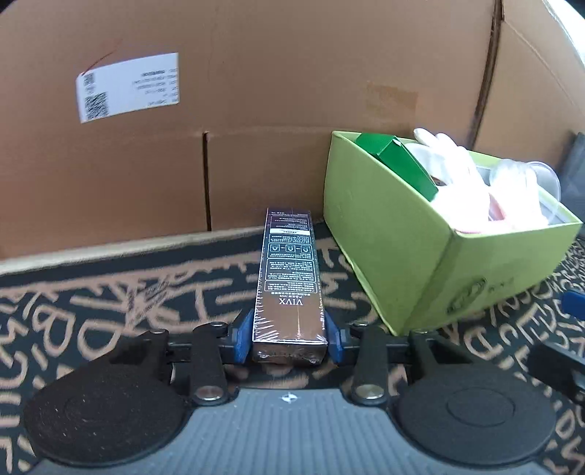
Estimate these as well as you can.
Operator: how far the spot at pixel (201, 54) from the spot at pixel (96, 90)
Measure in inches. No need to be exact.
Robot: around 3 in
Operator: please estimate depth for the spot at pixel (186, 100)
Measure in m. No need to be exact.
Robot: around 0.17 m
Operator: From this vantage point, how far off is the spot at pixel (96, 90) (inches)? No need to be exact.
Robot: around 5 in
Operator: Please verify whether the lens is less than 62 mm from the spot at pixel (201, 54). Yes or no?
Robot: no
